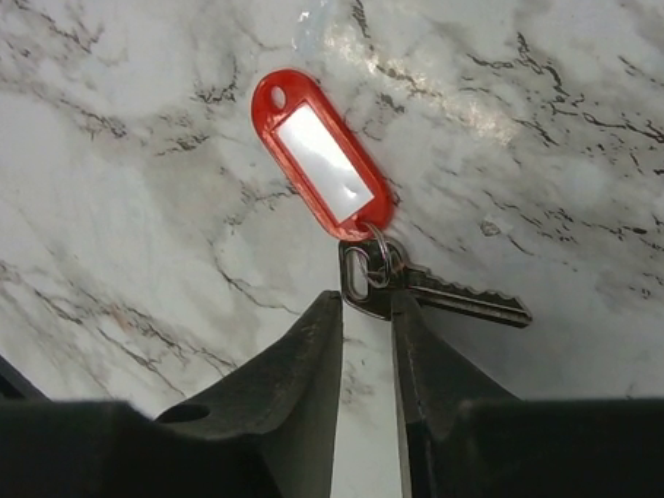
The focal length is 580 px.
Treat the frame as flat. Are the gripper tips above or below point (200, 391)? Above
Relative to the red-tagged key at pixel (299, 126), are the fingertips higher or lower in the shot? Lower
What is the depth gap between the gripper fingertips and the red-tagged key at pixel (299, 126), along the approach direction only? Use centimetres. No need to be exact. 3 centimetres
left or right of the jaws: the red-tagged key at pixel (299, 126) Left
